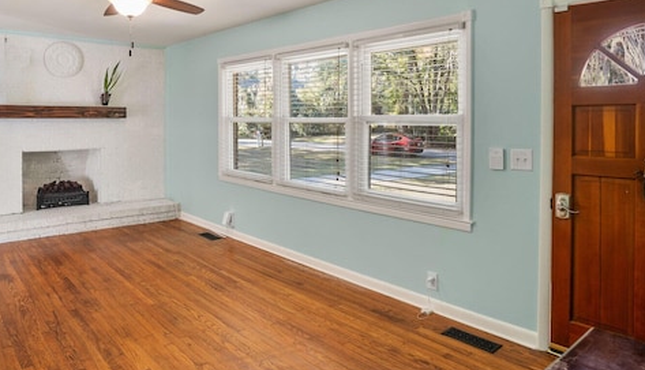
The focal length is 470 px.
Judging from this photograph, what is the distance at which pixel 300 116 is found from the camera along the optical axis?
15.3ft

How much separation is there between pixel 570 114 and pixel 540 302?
114 centimetres

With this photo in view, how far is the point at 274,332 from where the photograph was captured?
10.4 feet

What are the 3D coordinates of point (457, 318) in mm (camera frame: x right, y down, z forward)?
(936, 934, 3460)

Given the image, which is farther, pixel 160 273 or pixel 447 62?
pixel 160 273

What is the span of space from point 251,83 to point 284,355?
3.27 meters

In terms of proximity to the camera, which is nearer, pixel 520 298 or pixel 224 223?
pixel 520 298

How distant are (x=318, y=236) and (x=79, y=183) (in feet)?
13.0

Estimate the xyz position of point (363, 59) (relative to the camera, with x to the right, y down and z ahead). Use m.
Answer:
(0.34, -1.05, 3.98)

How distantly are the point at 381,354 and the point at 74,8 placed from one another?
4.12 metres

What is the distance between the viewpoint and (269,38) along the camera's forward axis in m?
4.87

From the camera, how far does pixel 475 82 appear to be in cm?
327

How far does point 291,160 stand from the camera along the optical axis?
487 centimetres

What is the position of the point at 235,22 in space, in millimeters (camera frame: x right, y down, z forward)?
(-957, -1773, 5059)

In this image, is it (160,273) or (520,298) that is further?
(160,273)

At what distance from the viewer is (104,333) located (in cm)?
305

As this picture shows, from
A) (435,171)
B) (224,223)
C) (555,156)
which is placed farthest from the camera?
(224,223)

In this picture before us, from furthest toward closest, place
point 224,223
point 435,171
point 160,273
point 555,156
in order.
point 224,223
point 160,273
point 435,171
point 555,156

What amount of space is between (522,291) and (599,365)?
1.83 metres

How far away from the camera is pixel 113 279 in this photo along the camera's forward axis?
13.5ft

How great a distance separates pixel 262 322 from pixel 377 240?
1.19 m

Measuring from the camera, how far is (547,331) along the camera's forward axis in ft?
9.96

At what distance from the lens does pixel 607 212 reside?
2.78 m
